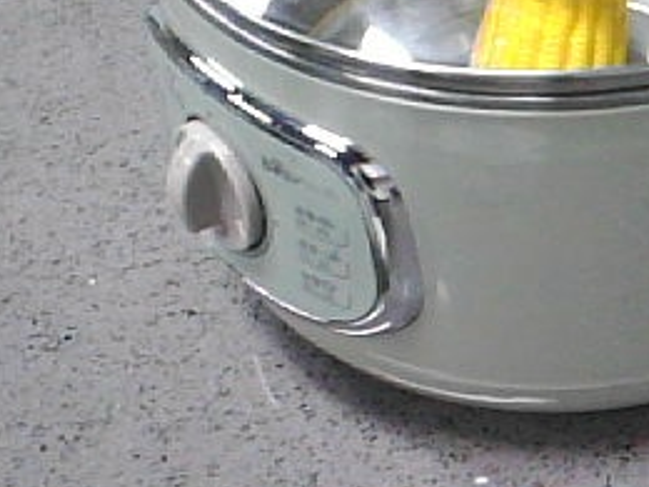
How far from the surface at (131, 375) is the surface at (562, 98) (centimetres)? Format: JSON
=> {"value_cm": 20.4}
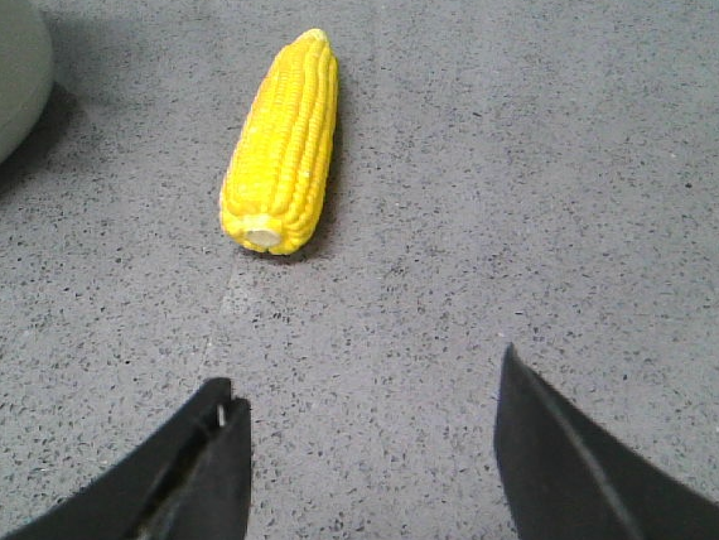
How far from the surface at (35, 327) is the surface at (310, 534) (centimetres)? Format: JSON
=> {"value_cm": 17.0}
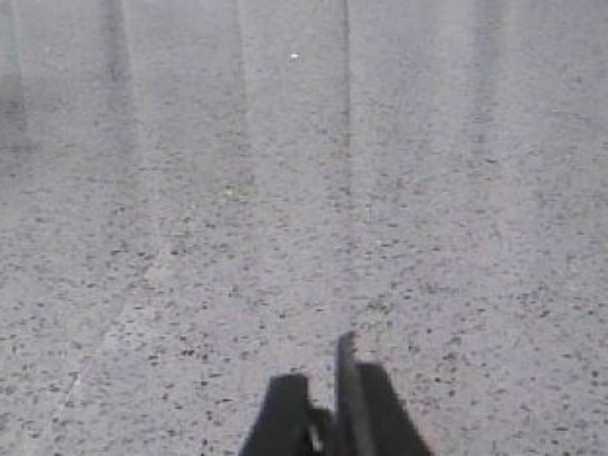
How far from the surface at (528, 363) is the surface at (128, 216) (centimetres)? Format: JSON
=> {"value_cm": 17.8}
